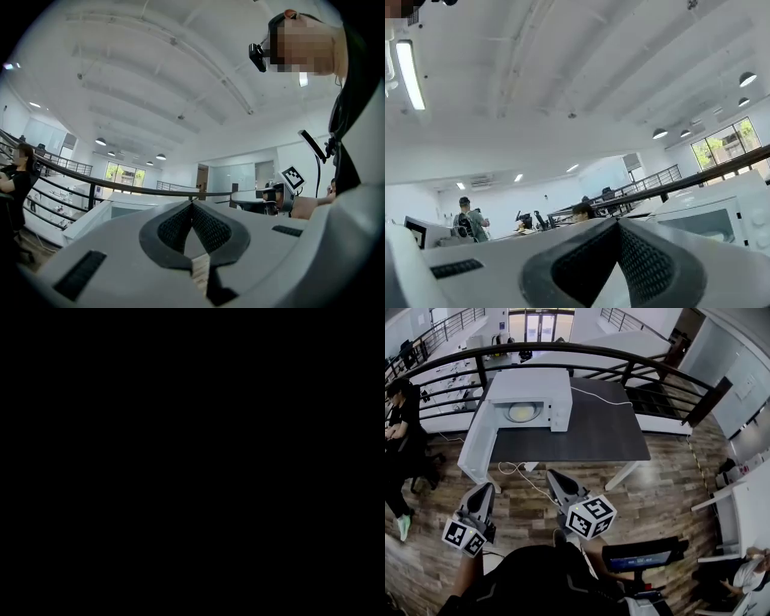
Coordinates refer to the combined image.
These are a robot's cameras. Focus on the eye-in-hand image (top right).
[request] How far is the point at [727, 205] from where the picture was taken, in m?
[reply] I'd estimate 0.322m.
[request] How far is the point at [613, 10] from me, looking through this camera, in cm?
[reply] About 200.4cm.
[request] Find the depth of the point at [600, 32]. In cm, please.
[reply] About 241.8cm from the camera.
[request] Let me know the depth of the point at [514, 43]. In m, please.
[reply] Estimated at 2.194m.
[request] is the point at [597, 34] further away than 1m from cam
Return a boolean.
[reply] True
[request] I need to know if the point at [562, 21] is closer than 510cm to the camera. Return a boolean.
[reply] True
